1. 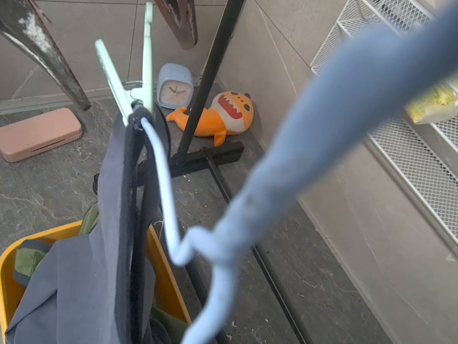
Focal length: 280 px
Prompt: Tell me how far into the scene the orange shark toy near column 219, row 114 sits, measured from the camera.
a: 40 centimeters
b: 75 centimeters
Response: b

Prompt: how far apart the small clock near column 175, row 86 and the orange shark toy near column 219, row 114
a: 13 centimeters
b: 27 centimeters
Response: a

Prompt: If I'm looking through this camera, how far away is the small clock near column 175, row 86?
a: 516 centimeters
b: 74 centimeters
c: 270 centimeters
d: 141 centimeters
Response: b

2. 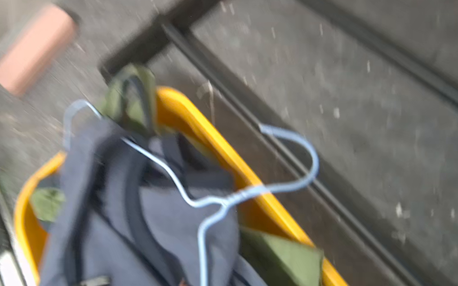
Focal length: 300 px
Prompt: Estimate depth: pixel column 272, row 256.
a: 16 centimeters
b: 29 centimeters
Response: b

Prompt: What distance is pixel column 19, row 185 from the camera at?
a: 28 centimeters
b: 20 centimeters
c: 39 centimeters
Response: c

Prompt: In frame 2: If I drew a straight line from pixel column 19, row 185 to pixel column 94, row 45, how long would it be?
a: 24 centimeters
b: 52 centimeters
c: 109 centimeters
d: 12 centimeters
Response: a

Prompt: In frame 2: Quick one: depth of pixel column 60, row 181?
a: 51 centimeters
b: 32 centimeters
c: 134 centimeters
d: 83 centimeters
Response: b

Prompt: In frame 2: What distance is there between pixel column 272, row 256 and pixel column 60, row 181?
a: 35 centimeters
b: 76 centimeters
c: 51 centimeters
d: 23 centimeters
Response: d

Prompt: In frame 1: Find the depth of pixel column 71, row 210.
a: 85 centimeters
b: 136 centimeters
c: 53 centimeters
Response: c

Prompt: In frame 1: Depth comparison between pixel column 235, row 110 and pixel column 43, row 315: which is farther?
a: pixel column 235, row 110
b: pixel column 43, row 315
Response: a

